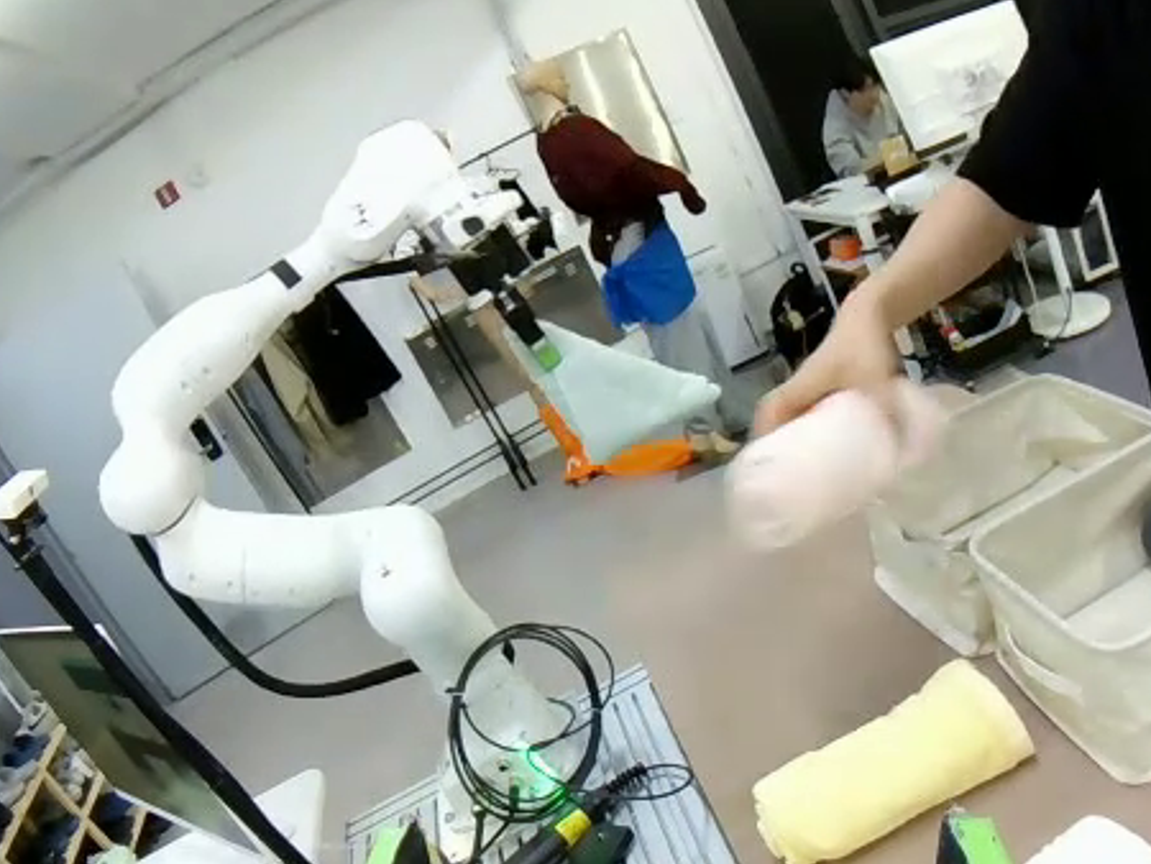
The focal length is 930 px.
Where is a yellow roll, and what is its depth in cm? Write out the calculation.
Location: (952, 737)
Endpoints: (768, 846), (1003, 701)
Apparent span = √((1003 − 768)² + (846 − 701)²) = 276 px
Real span ≈ 21.6 cm
Distance from the camera = focal length × real span / apparent span = 930 × 21.6 / 276 = 72.8 cm
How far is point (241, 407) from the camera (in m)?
3.876
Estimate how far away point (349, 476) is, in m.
4.186
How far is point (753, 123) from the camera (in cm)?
434.5
